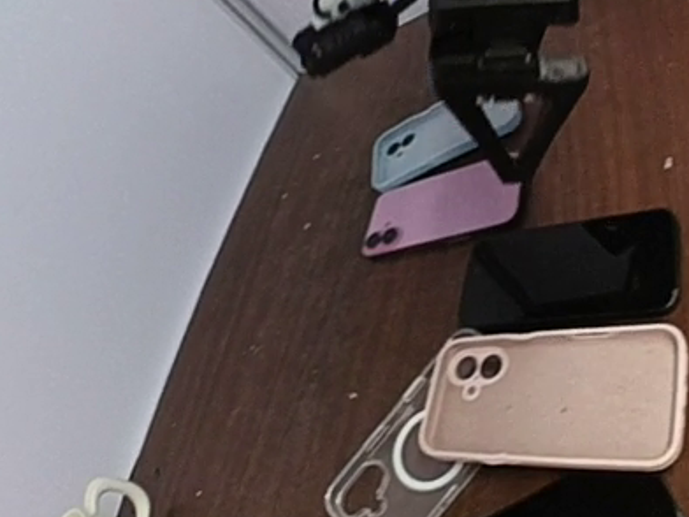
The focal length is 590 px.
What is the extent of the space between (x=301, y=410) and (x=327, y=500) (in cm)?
9.3

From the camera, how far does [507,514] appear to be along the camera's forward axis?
28.6cm

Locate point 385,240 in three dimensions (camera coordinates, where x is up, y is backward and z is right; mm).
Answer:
(15, -483, 34)

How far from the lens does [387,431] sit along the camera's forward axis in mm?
378

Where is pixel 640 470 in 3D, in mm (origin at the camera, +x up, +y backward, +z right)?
(-101, -246, 141)

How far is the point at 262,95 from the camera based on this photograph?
2.822 ft

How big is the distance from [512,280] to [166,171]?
491 mm

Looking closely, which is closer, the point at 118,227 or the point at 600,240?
the point at 600,240

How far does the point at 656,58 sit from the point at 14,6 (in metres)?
0.682

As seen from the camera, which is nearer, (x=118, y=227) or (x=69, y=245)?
(x=69, y=245)

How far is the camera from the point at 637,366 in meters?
0.276

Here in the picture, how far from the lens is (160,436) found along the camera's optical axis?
570mm

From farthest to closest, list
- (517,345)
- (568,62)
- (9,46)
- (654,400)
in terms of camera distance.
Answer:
1. (9,46)
2. (517,345)
3. (654,400)
4. (568,62)

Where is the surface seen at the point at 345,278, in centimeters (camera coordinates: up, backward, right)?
(-1.7, -50.7, 0.1)

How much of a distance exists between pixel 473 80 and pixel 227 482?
14.83 inches

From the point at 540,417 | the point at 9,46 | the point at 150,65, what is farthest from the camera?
the point at 150,65

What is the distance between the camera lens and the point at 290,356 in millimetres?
499

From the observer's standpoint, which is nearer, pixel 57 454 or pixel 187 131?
pixel 57 454

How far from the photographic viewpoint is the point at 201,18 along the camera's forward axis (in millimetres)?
802

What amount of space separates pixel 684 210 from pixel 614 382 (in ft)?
0.398

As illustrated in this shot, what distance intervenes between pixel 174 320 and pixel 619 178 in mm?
518

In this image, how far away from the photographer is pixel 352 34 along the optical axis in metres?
0.280

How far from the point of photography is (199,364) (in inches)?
23.39
